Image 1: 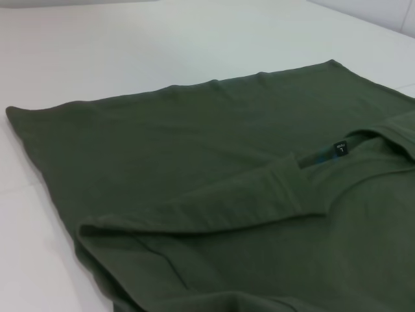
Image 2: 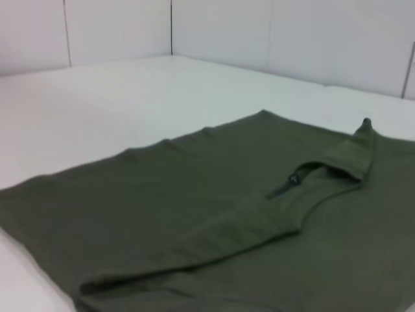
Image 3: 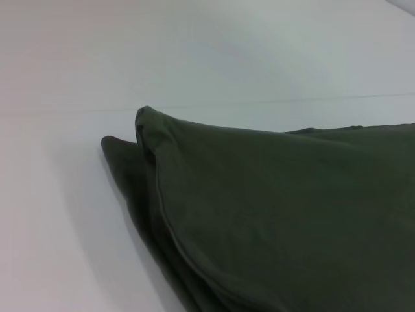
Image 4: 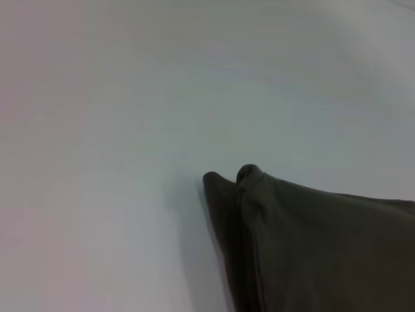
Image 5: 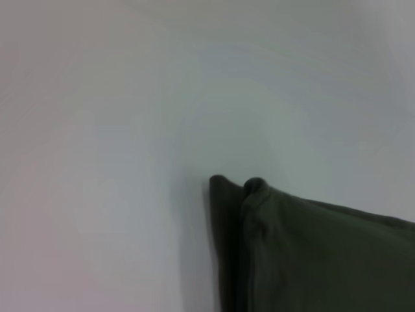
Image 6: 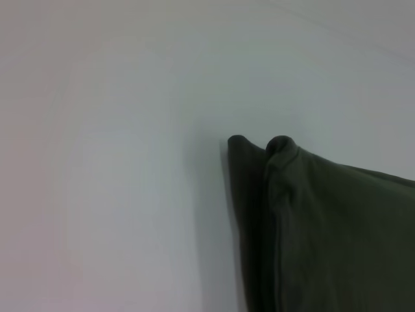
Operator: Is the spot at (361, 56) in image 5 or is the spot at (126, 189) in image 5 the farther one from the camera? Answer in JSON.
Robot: {"value": "spot at (361, 56) in image 5"}
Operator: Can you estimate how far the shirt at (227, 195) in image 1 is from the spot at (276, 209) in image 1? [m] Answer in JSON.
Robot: {"value_m": 0.045}
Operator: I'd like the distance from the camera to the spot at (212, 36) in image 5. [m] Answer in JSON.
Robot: {"value_m": 0.413}
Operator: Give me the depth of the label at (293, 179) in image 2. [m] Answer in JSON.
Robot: {"value_m": 0.503}
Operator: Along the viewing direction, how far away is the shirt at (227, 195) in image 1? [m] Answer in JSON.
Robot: {"value_m": 0.361}
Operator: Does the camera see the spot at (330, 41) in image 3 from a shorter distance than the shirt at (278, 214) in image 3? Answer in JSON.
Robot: {"value": false}
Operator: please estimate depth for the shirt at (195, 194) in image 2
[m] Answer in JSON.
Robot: {"value_m": 0.467}
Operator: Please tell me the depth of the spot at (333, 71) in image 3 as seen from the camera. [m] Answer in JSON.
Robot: {"value_m": 0.557}
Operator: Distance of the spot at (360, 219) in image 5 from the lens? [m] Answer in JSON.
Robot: {"value_m": 0.357}
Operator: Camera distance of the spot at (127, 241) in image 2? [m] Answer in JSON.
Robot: {"value_m": 0.378}
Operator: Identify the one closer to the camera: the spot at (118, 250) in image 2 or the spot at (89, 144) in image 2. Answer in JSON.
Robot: {"value": "spot at (118, 250) in image 2"}
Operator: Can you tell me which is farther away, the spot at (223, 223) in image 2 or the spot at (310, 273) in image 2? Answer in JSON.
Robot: {"value": "spot at (223, 223) in image 2"}
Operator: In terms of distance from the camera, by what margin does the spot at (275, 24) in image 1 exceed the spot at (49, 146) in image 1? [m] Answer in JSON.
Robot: {"value_m": 0.474}
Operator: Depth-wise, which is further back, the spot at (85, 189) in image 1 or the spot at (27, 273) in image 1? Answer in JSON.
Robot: {"value": "spot at (85, 189) in image 1"}
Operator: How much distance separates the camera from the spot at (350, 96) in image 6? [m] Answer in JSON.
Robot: {"value_m": 0.366}
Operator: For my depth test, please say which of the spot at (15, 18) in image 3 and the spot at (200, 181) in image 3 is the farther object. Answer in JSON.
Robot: {"value": "spot at (15, 18) in image 3"}
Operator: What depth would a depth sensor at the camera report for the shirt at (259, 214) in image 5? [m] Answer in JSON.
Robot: {"value_m": 0.278}
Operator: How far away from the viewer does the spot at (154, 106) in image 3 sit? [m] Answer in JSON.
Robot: {"value_m": 0.383}
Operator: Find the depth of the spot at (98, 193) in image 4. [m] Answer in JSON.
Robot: {"value_m": 0.256}
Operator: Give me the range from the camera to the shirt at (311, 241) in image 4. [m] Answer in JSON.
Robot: {"value_m": 0.286}
